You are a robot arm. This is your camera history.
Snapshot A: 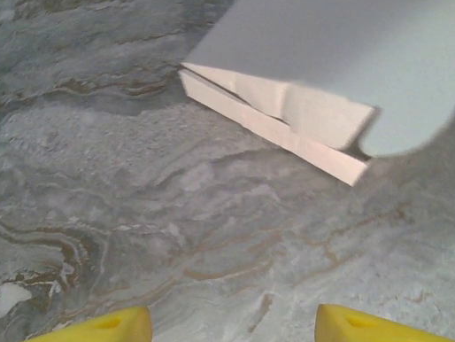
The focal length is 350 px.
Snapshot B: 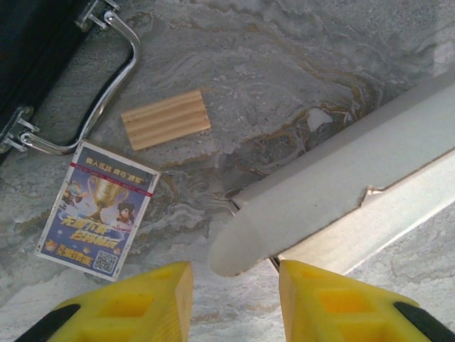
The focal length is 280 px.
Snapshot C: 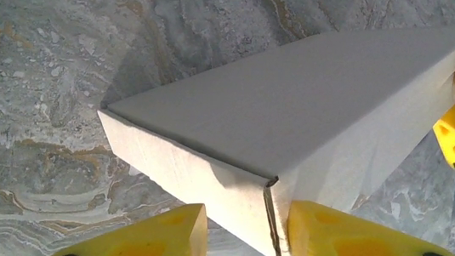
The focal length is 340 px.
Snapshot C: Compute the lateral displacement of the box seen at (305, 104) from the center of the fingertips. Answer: right: 2.3 centimeters
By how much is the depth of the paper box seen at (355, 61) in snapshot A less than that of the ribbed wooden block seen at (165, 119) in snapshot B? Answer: 3.5 centimeters
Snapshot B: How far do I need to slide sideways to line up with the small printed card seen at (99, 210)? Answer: left: 9.6 centimeters
